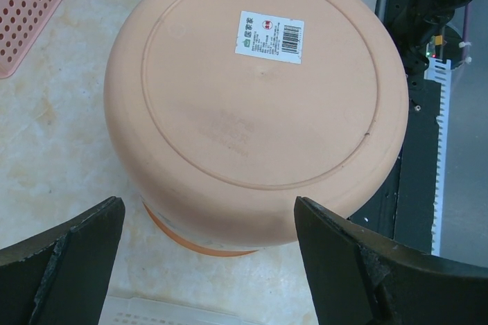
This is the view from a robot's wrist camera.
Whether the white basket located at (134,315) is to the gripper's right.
No
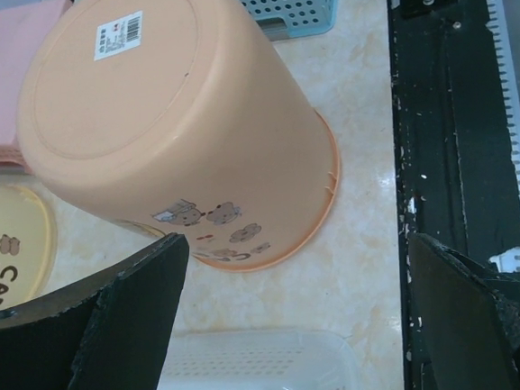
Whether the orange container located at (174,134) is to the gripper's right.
No
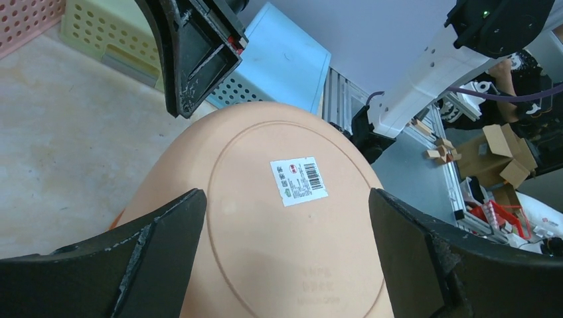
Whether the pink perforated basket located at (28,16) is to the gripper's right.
No
